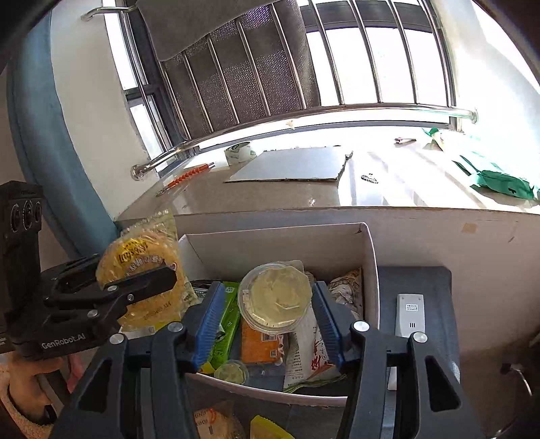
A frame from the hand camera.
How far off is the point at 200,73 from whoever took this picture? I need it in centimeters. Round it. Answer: That's 59 cm.
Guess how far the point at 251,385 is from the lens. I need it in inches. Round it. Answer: Around 9 in.
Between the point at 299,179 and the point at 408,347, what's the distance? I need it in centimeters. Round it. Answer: 36 cm or so.
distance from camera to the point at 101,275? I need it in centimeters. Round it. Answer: Approximately 12 cm.
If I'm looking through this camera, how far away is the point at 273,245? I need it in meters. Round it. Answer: Estimated at 0.30 m.
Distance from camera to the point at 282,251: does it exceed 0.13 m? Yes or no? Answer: yes
